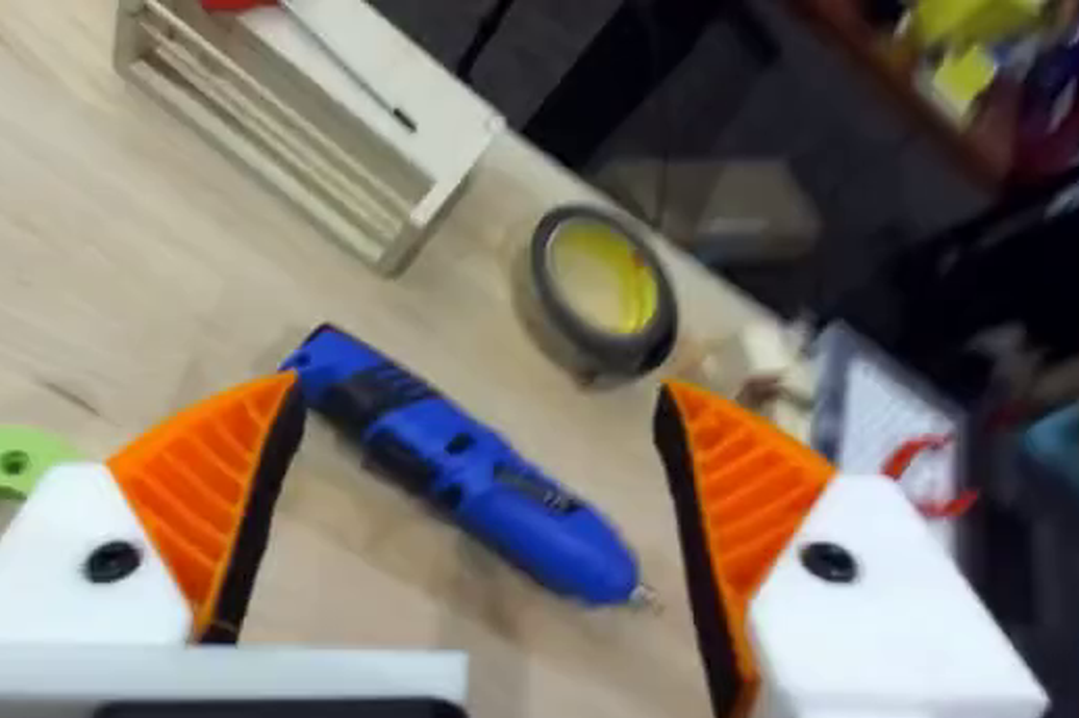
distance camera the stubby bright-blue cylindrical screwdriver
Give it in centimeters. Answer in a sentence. It's roughly 35.5 cm from the lens.
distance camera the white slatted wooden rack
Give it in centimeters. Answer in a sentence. It's roughly 40.2 cm from the lens.
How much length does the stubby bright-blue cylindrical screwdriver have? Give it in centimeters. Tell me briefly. 20.6 cm.
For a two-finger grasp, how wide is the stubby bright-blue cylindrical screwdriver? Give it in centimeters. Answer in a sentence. That'd be about 4.7 cm.
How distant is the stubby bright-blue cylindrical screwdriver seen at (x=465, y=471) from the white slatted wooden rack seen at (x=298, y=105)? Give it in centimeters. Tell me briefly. Roughly 21.1 cm.
